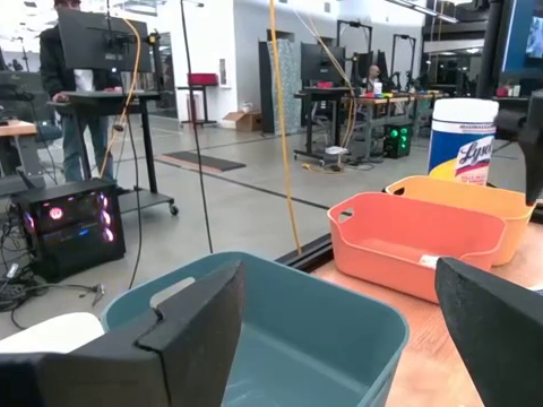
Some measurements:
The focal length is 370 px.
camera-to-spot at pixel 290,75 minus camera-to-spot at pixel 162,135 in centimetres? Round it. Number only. -85
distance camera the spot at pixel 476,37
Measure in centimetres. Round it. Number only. 444
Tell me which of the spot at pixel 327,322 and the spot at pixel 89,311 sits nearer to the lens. spot at pixel 327,322
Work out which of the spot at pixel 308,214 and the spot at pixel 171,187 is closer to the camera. spot at pixel 308,214
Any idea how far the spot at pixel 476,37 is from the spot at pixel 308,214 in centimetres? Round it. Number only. 370
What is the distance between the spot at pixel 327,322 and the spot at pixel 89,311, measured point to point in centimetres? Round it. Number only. 164
